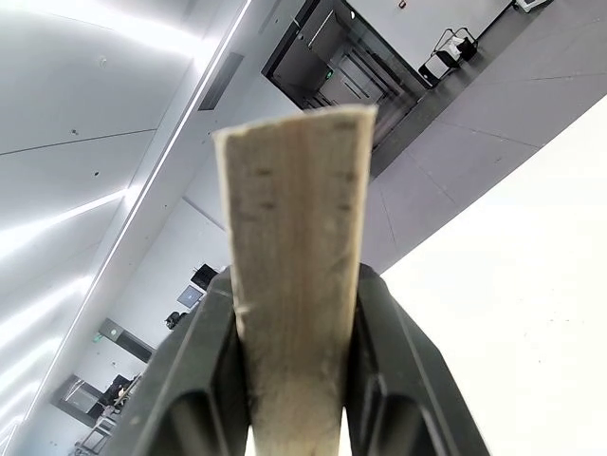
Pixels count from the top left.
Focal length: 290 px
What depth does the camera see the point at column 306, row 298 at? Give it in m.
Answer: about 0.058 m
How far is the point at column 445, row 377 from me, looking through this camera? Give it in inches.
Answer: about 2.1 in
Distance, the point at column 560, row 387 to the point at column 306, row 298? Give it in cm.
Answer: about 21.0 cm
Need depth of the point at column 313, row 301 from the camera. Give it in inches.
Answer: about 2.3 in
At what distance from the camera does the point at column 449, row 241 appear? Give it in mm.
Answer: about 366 mm
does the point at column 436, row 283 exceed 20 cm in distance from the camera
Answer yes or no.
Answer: yes
